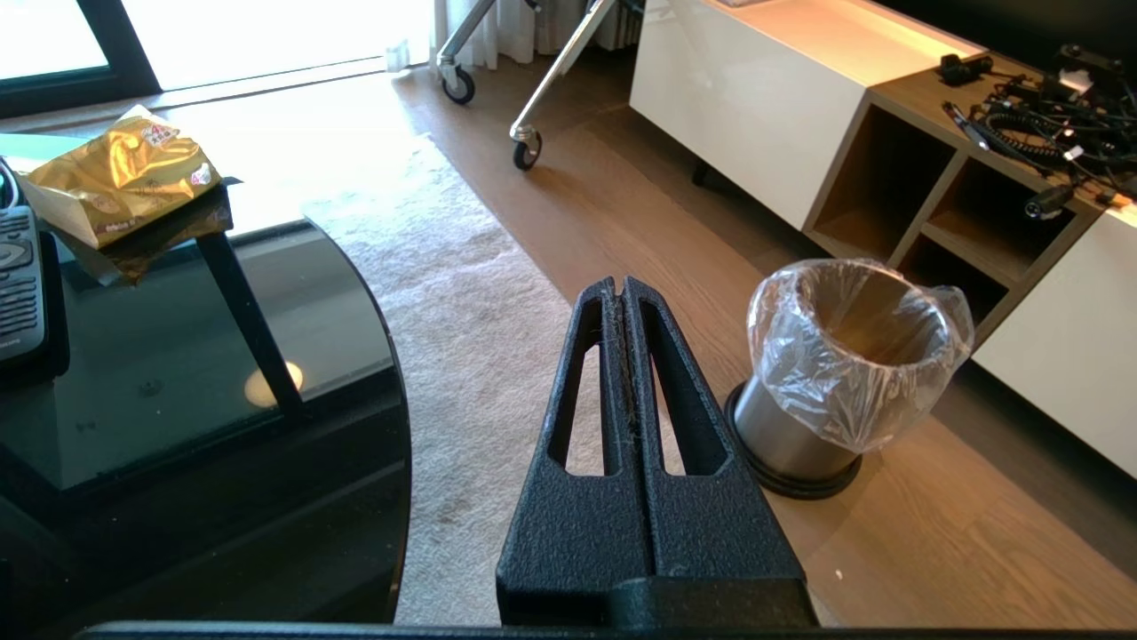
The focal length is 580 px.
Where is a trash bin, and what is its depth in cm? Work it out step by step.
Position in the image: (862, 336)
Edges: (818, 497), (876, 263)
Size in the image = √((876 - 818)² + (497 - 263)²) = 241 px
Physical size ≈ 36.3 cm
Depth = focal length × physical size / size in the image = 580 × 36.3 / 241 = 87.4 cm
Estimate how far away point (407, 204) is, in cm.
134.1
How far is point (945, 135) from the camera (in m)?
0.874
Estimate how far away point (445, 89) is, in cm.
172.1
